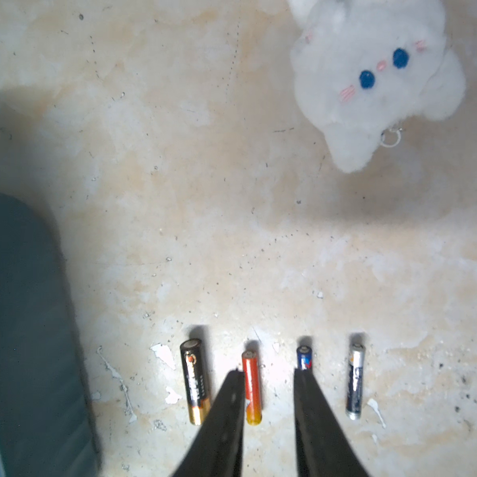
Q1. Which way to the orange battery at 247,356 from the tool tip, left or right?
A1. I'd say left.

Q2. Is the dark blue battery at 303,351 within a radius of 7 inches around the gripper fingertips? Yes or no?
A2. Yes

Q3. In this picture, the white plush at 353,33 is left of the gripper or right?
A3. From what I can see, right.

